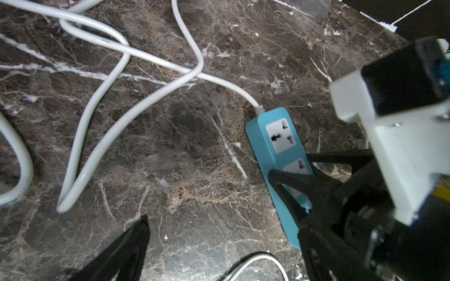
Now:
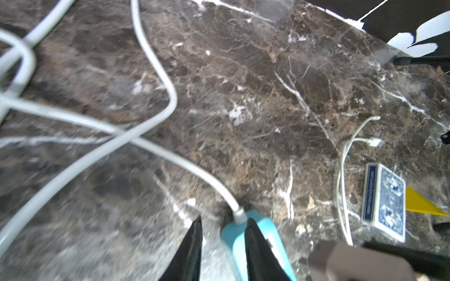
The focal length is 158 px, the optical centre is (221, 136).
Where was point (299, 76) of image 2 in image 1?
[332, 64]
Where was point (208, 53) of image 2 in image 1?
[257, 34]
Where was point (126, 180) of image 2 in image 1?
[193, 117]
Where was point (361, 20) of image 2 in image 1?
[395, 24]
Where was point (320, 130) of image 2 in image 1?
hidden
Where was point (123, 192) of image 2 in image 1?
[190, 125]
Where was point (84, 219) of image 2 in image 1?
[164, 137]
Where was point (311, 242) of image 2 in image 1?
hidden
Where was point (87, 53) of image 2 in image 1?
[171, 23]
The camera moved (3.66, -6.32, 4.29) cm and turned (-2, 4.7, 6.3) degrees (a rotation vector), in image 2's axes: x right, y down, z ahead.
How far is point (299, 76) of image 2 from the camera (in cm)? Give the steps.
Same point in image 1: (332, 64)
Lens distortion: small, but non-square pixels can throw off triangulation
Depth by eye ~ 25.6 cm
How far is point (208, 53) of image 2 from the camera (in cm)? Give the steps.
Same point in image 1: (257, 34)
Lens distortion: small, but non-square pixels can throw off triangulation
Depth by eye ~ 20.9 cm
